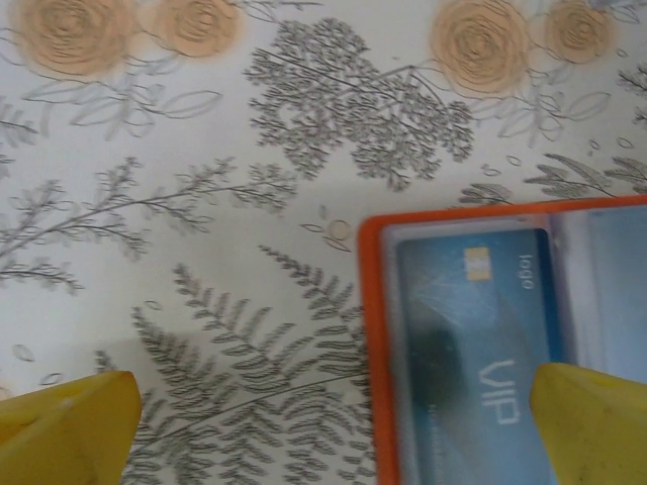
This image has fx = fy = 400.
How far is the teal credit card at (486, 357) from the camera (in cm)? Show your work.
Real size ≈ 5.6 cm
Endpoints: (403, 357), (561, 357)
Apparent size = 561 - 403 = 158 px
Depth = focal length × real size / apparent size = 400 × 5.6 / 158 = 14.2 cm
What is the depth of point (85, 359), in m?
0.128
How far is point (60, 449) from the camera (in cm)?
6.9
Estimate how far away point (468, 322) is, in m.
0.131
